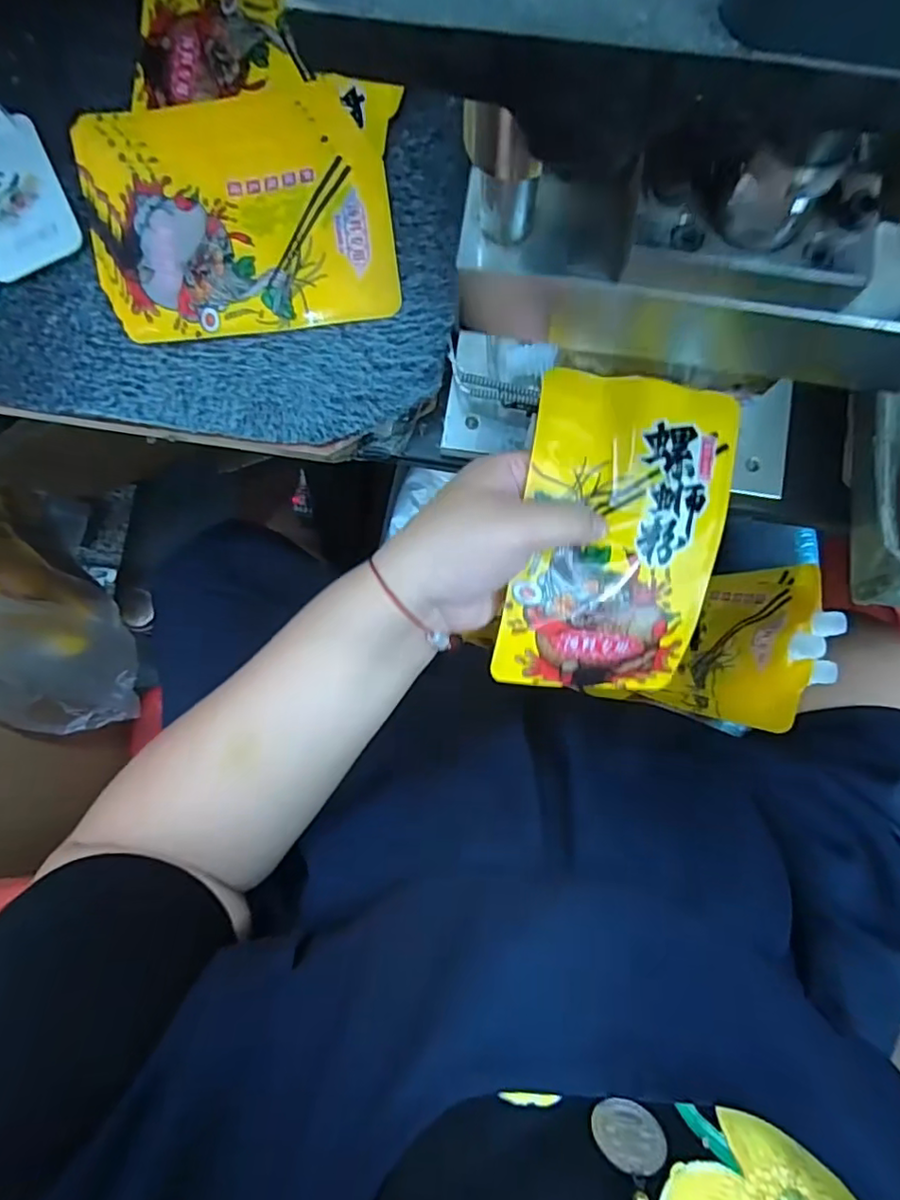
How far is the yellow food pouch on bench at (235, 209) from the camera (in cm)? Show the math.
Endpoints: (88, 209), (391, 209)
Actual size ≈ 20.2 cm
Size in the image = 391 - 88 = 303 px
Focal length ≈ 600 px
Depth = focal length * actual size / size in the image = 600 * 20.2 / 303 = 40.0 cm
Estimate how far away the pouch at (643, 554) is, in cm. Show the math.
Endpoints: (645, 377), (588, 690)
Actual size ≈ 18.0 cm
Size in the image = sqrt((645 - 588)^2 + (690 - 377)^2) = 318 px
Depth = focal length * actual size / size in the image = 600 * 18.0 / 318 = 34.0 cm
